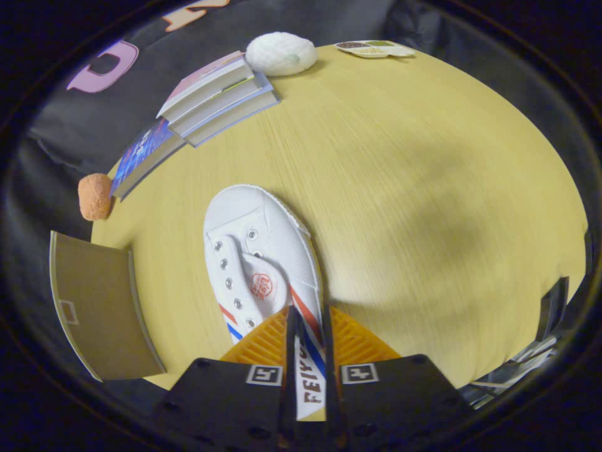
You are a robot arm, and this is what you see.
Of the spot at pixel column 274, row 150 and the spot at pixel column 340, row 212, the lower depth value goes to the spot at pixel column 340, row 212.
The picture puts the spot at pixel column 282, row 358 at a depth of 3.2 inches.
A string stretched from the spot at pixel column 397, row 155 to the spot at pixel column 302, row 128 would measure 4.6 inches.
The distance between the lens and the spot at pixel column 192, row 314 is 7.9 inches.
In terms of distance to the camera, between the spot at pixel column 480, row 167 and the spot at pixel column 302, row 128 the larger belongs to the spot at pixel column 302, row 128.
The range from the camera to the spot at pixel column 397, row 155 is 6.7 inches.
